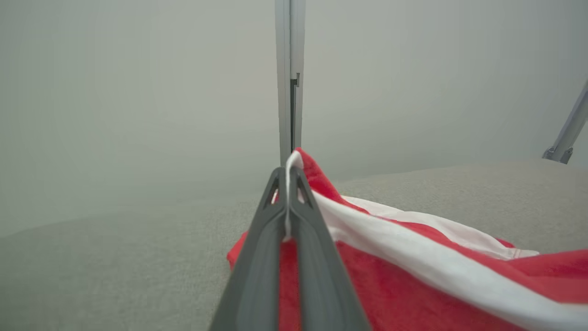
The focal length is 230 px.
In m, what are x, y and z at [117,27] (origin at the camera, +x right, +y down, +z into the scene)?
(-0.346, -0.254, 0.421)

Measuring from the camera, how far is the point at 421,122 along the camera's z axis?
0.680 meters

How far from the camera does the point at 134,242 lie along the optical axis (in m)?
0.264

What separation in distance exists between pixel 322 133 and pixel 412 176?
29.4cm

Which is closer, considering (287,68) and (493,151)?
(287,68)

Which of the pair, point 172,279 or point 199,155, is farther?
point 199,155

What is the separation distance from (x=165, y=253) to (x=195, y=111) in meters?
0.361

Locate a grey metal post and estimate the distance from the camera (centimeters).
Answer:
[290,69], 53.9 centimeters

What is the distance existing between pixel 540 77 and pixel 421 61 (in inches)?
18.85

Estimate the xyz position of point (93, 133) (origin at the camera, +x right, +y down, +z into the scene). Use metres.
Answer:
(-0.464, -0.055, 0.498)

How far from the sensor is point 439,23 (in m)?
0.553

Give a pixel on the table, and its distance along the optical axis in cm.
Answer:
(114, 275), 22.1 cm

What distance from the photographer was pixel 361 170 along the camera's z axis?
72.2cm

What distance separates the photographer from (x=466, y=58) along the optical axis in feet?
2.003

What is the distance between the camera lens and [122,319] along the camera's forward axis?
7.16 inches

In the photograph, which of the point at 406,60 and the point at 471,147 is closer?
the point at 406,60

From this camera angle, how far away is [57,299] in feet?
0.645

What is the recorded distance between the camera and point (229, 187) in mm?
637

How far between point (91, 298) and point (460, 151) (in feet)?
3.162

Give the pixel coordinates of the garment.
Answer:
(413, 294)
